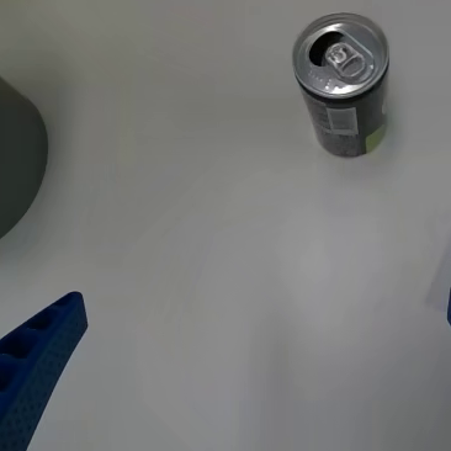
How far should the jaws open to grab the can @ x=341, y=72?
5 cm

